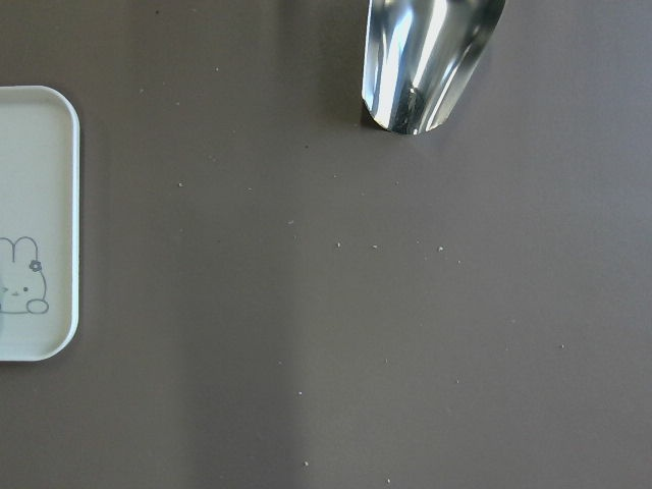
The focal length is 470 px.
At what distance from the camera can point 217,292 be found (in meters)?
0.381

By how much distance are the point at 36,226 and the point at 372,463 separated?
333 mm

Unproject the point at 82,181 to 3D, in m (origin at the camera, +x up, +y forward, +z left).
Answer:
(0.050, 0.387, 0.202)

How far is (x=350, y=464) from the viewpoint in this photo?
373 millimetres

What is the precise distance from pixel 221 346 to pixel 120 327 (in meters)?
0.084

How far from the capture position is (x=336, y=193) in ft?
1.244

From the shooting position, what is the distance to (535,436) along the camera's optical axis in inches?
14.51

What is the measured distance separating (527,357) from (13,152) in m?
0.448

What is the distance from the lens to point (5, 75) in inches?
15.44

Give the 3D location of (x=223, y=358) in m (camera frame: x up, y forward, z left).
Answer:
(-0.093, 0.379, 0.083)

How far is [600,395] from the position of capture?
1.206 ft

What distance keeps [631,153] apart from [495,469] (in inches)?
10.66

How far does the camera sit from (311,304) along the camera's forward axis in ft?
1.239

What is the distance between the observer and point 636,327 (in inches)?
14.48

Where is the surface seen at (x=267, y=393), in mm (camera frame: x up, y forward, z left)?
(-121, 377, 48)

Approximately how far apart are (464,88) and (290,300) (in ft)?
0.691

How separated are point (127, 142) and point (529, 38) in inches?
13.20

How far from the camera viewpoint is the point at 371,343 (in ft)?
1.231
